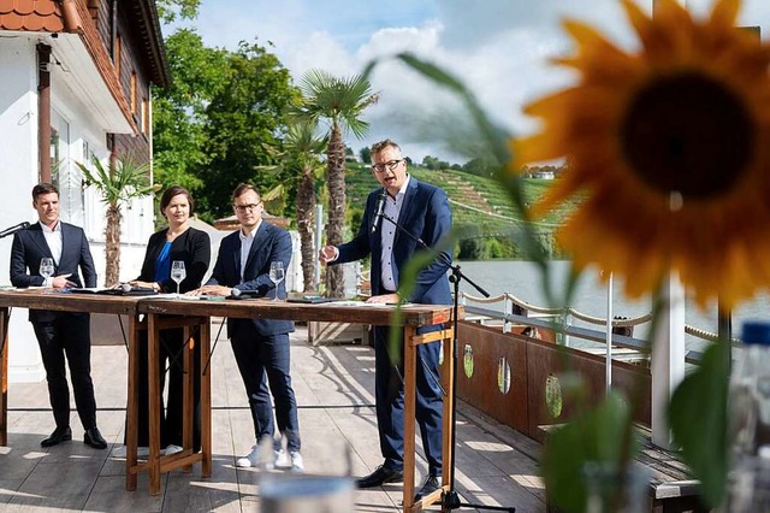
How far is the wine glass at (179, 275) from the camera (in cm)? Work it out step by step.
Opposite edges: (178, 260), (178, 293)
Physical span ≈ 15.1 cm
Span in the image = 293 - 260 = 33 px
Focal length ≈ 970 px
Distance = focal length · physical span / span in the image = 970 · 15.1 / 33 = 443.8 cm
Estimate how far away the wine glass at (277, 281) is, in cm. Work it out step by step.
Opposite edges: (276, 261), (276, 300)
Physical span ≈ 17.4 cm
Span in the image = 300 - 261 = 39 px
Distance = focal length · physical span / span in the image = 970 · 17.4 / 39 = 432.8 cm
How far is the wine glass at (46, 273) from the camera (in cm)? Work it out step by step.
Opposite edges: (46, 257), (46, 286)
Physical span ≈ 15.2 cm
Span in the image = 286 - 257 = 29 px
Distance = focal length · physical span / span in the image = 970 · 15.2 / 29 = 508.4 cm
